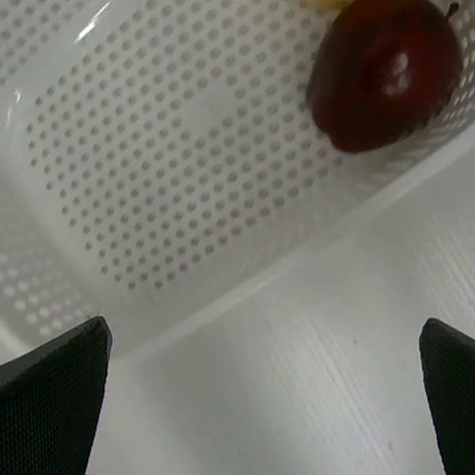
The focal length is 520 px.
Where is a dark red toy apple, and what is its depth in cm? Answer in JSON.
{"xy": [388, 65], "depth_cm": 26.7}
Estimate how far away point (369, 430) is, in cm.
38.3
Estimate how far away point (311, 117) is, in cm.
31.6
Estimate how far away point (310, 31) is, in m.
0.342
